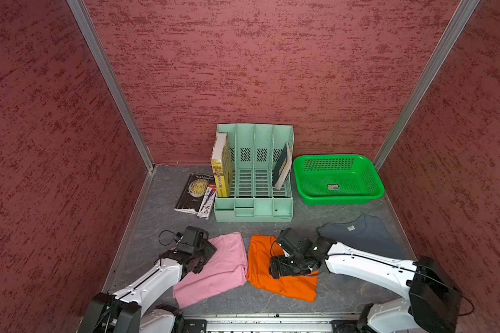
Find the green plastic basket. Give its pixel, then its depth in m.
(321, 180), 1.171 m
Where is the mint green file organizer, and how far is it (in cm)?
(262, 169), 120.5 cm
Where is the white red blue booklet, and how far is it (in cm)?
(207, 200), 104.8 cm
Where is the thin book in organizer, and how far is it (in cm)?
(283, 168), 102.9 cm
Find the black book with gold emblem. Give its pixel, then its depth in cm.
(190, 199), 106.8 cm
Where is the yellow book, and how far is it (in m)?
(223, 168), 0.910 m
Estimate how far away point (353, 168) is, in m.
1.168
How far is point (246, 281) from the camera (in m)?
0.829
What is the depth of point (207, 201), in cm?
103.9
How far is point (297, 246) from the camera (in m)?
0.645
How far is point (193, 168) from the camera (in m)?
1.224
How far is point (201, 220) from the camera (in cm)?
102.0
